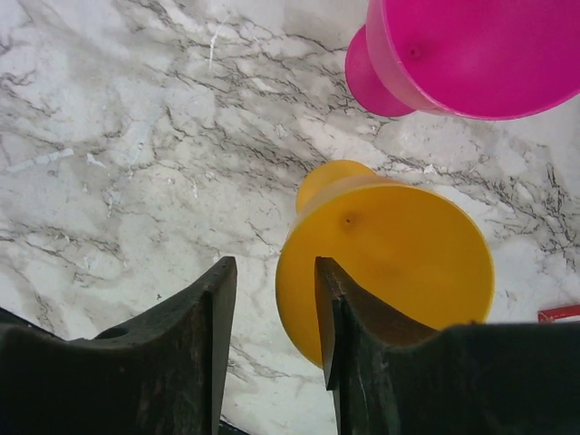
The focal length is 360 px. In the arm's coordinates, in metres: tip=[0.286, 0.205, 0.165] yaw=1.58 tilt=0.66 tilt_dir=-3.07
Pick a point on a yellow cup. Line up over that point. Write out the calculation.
Yellow cup: pixel (410, 246)
Spot straight below the gripper: (275, 262)
Error right in the image ~ 0.060 m
Error up in the image ~ 0.003 m
Image right, in the arm's axes = (cos(yaw), sin(yaw)) = (cos(1.58), sin(1.58)) = (-0.009, 1.000)
Image up, in the arm's axes = (-sin(yaw), cos(yaw)) = (-1.000, -0.009)
Move = error right * image right + error up * image up = 0.060 * (-0.009, 1.000) + 0.003 * (-1.000, -0.009) = (-0.004, 0.060) m
Goal = tip + move = (0.286, 0.205) + (-0.004, 0.060) = (0.282, 0.265) m
Length of the move = sqrt((-0.004)**2 + 0.060**2) = 0.060 m
Lined up already (within 0.02 m)? 0.060 >= 0.02, so no
